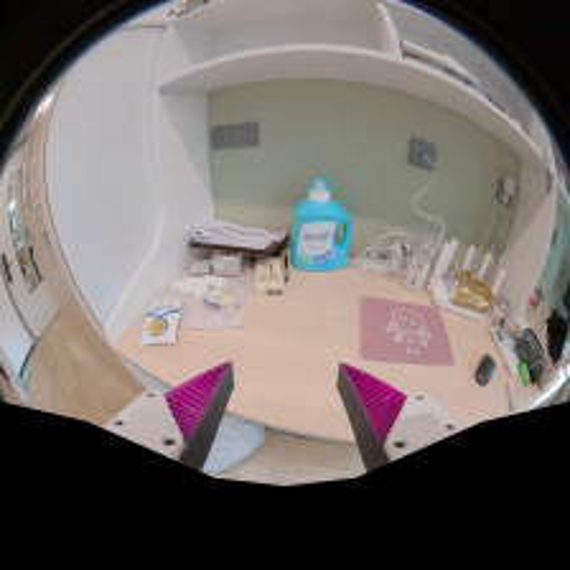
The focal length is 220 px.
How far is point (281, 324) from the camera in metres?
0.524

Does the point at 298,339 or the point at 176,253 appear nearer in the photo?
the point at 298,339

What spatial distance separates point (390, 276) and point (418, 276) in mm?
116

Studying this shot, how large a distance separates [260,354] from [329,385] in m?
0.156

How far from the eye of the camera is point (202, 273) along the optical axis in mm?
640

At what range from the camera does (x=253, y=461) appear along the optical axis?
79.6 centimetres

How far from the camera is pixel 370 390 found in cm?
11.3

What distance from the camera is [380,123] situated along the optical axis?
473 millimetres

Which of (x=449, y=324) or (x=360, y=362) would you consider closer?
(x=360, y=362)

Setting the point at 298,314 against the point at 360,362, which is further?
the point at 298,314

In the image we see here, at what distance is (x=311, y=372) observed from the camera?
0.420 metres

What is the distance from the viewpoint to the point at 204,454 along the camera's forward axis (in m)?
0.078

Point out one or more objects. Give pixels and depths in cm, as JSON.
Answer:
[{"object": "light wooden desk", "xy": [293, 332], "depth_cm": 50.4}, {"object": "small card", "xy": [161, 321], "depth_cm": 48.7}, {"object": "pink square mouse mat", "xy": [403, 329], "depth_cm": 50.2}, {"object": "blue detergent bottle", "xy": [319, 230], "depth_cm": 60.6}, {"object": "dark box", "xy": [235, 248], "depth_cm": 63.2}]

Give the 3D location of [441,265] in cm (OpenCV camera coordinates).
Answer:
(46.8, -5.5, 54.6)

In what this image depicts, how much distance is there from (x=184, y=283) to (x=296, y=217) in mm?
374

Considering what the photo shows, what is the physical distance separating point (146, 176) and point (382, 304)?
732mm

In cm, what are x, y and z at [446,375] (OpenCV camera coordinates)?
(37.7, 21.3, 38.2)

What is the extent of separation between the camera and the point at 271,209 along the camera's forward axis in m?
0.743
